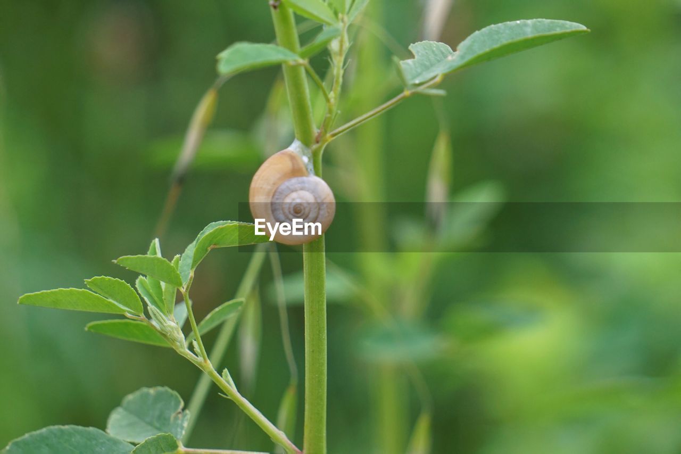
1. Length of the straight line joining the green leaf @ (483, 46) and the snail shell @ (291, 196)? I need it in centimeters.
3.4cm.
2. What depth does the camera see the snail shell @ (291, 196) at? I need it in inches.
6.0in.
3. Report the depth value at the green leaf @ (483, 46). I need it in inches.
5.4in.
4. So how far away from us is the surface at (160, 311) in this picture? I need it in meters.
0.148m.
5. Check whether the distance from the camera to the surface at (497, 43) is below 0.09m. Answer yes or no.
No.
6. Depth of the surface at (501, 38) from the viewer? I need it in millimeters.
137mm.
